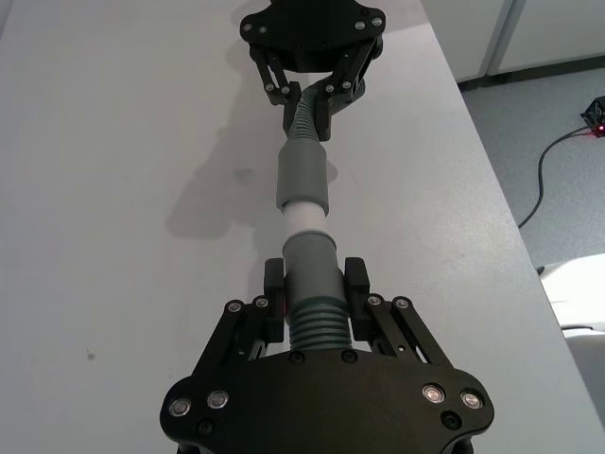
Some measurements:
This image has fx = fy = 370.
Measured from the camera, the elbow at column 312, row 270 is 15.8 centimeters away.
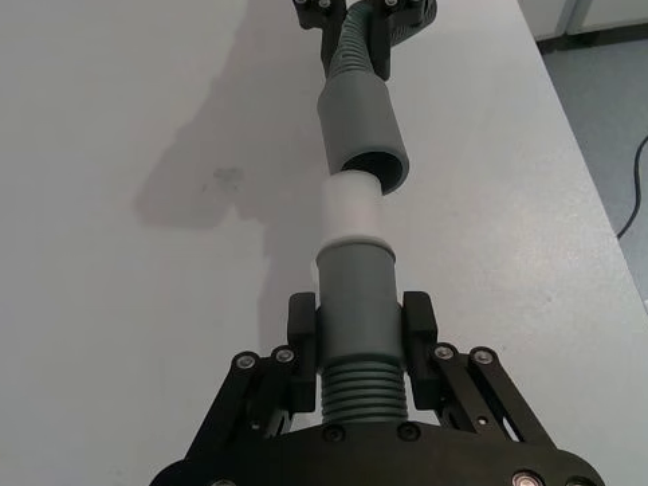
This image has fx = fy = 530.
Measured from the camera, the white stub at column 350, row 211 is 17.7 centimeters away.
